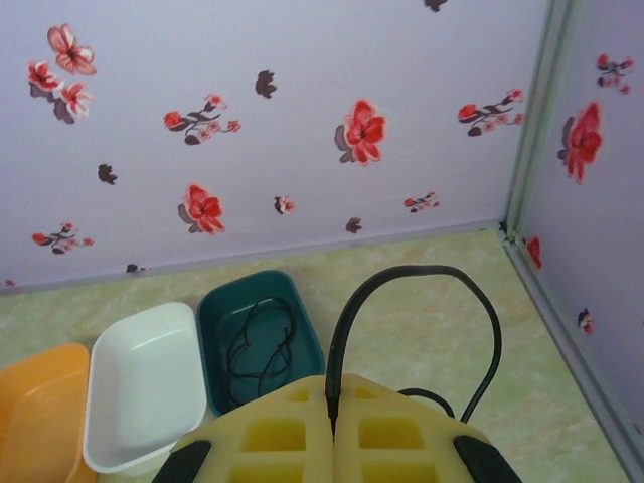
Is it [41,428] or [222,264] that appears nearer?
[41,428]

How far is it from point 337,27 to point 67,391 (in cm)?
70.0

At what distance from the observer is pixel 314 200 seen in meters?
0.747

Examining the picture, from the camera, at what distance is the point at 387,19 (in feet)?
1.784

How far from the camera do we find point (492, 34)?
1.839ft

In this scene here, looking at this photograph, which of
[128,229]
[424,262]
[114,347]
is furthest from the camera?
[128,229]

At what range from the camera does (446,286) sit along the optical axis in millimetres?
675

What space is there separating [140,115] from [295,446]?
668 mm

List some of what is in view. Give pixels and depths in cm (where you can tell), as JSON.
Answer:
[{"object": "black cable", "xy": [423, 271]}, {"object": "teal tray", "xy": [206, 312], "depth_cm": 64.8}]

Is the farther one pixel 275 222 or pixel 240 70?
pixel 275 222

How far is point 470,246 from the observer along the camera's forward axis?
2.403 ft

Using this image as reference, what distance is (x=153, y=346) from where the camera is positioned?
26.21 inches

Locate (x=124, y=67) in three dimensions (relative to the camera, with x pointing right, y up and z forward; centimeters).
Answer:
(-29.7, 25.8, 57.4)

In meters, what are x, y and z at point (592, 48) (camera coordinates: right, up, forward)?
(0.346, 0.251, 0.502)

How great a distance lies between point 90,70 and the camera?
1.887ft

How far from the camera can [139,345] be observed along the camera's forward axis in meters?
0.663

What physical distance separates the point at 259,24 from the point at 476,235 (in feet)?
1.717

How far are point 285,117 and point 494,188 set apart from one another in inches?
16.34
